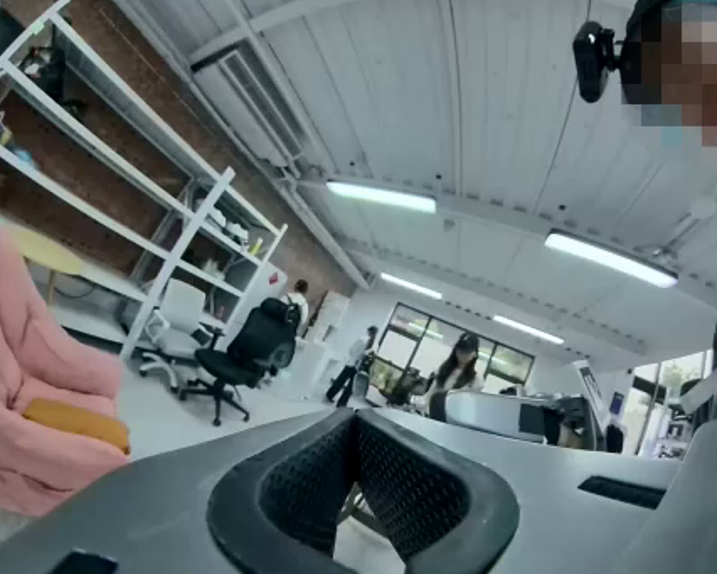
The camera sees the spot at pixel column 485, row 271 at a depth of 136.3 in.
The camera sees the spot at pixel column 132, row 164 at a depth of 67.6 in.
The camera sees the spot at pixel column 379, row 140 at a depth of 85.2 in.
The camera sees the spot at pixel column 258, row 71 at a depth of 67.7 in.
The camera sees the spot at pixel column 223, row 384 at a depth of 77.7 in.
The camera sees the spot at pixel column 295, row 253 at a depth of 164.4 in.
